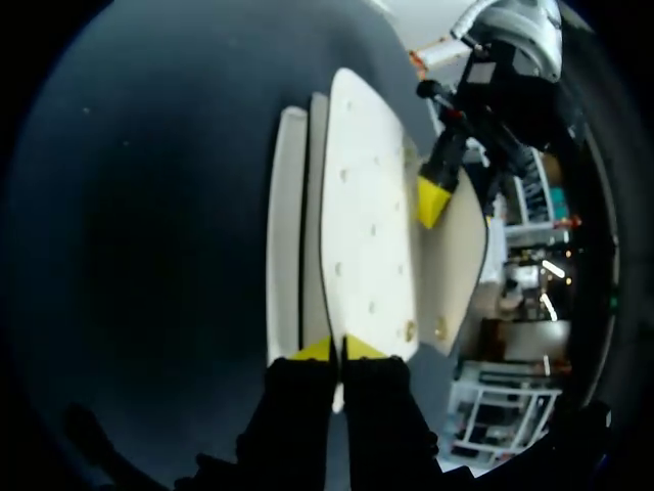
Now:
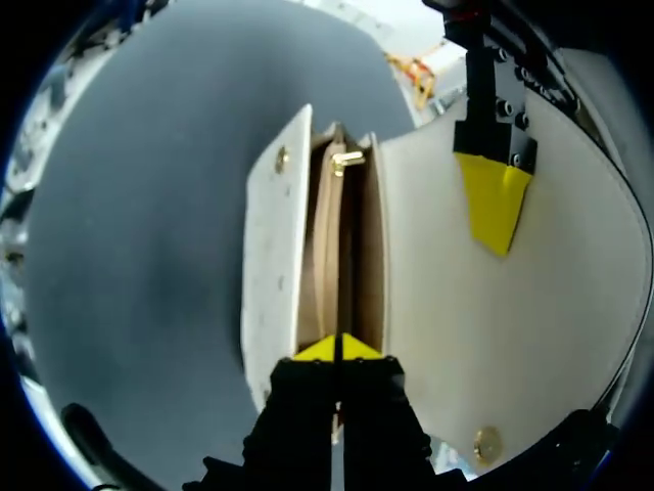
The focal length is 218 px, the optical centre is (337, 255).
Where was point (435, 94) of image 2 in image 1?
hidden
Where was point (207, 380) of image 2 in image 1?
[240, 353]
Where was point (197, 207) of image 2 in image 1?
[246, 110]
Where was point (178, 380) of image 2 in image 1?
[192, 358]
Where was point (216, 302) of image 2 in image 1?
[261, 231]
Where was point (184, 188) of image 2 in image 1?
[230, 89]
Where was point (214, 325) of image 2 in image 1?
[256, 265]
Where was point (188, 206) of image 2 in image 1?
[234, 107]
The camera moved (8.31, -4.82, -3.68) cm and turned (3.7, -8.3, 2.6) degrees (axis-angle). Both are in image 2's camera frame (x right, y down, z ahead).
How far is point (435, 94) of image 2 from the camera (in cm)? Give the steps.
In image 1: hidden, so can't triangulate
Depth by eye ≈ 252.8 cm
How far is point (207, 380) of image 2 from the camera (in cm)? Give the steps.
In image 1: (240, 353)
Lens distortion: too large to triangulate
Depth by eye ≈ 15.4 cm
